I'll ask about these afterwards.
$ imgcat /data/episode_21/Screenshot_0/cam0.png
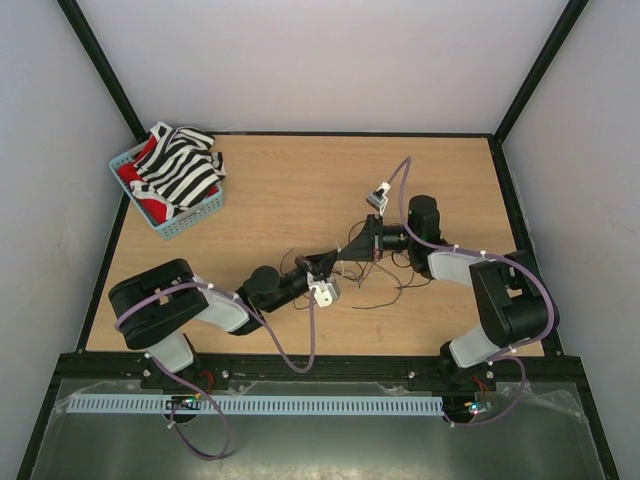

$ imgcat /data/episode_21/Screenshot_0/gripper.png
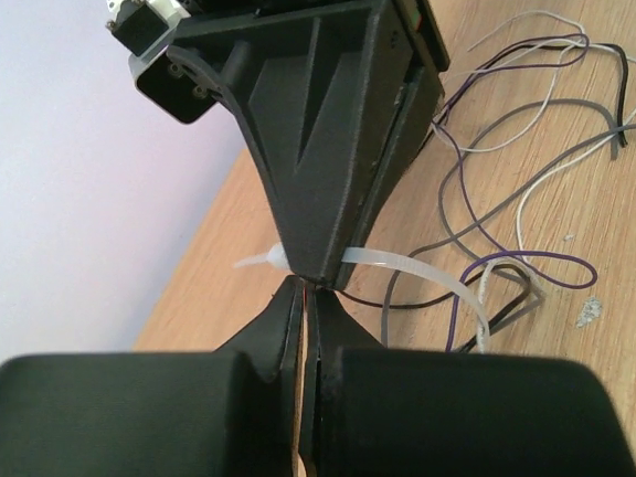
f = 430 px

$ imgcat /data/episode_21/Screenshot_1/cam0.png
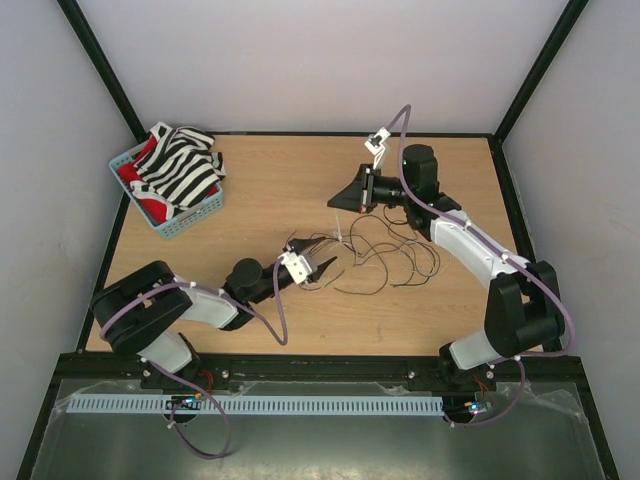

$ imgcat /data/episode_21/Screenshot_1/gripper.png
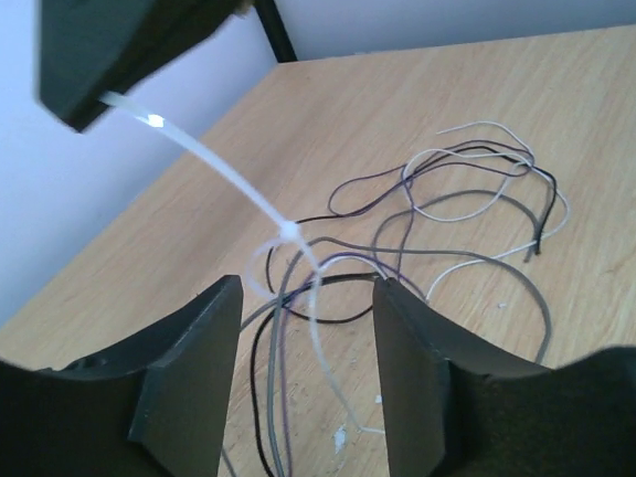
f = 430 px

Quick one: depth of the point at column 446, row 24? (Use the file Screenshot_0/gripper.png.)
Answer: Estimated at 453 mm.
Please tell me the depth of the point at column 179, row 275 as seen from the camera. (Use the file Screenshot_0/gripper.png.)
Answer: 594 mm from the camera.
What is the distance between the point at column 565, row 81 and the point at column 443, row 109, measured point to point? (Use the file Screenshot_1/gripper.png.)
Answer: Looks like 123 mm.
